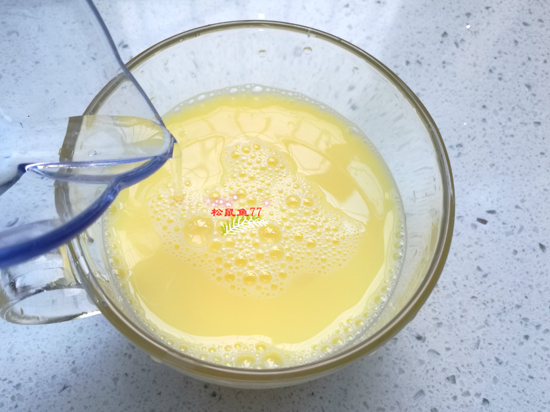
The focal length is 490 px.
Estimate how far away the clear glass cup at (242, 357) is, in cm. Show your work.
Edges: (68, 245), (451, 245)
True size ≈ 15.7 cm
Apparent size = 451 − 68 = 383 px
Distance from the camera = focal length × true size / apparent size = 490 × 15.7 / 383 = 20.1 cm
